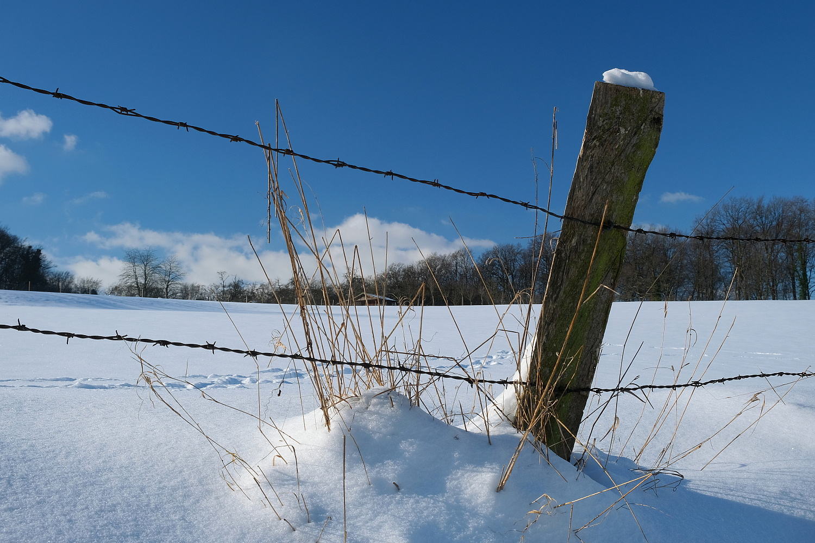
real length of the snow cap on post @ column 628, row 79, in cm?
Roughly 11.7 centimeters
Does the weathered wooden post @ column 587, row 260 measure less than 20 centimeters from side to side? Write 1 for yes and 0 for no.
1
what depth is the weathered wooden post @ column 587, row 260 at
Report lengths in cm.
Roughly 122.5 centimeters
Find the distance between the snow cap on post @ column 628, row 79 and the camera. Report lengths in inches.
Roughly 47.5 inches
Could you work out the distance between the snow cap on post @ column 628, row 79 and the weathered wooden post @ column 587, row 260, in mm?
Roughly 430 millimeters
